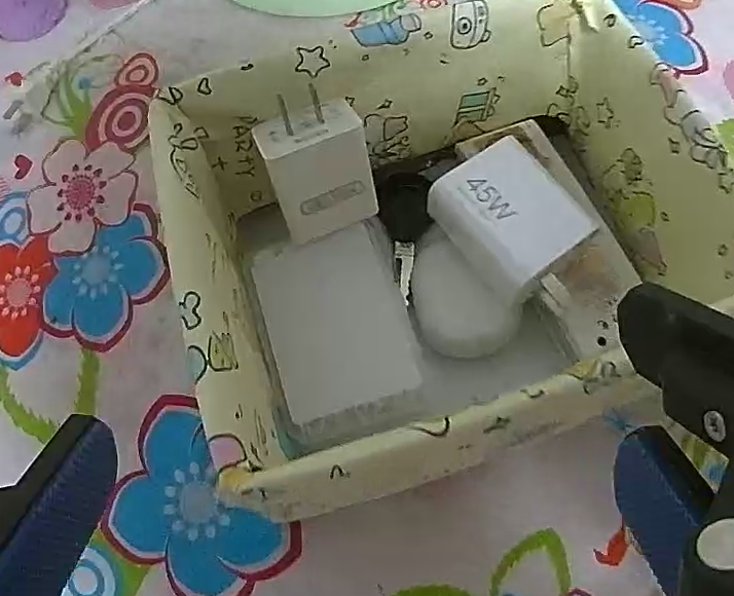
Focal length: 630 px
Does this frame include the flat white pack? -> yes
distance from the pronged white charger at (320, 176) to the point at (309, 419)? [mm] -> roughly 91 mm
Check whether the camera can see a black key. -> yes
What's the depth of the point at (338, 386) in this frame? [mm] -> roughly 233 mm
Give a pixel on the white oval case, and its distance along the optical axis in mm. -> (464, 314), 257 mm
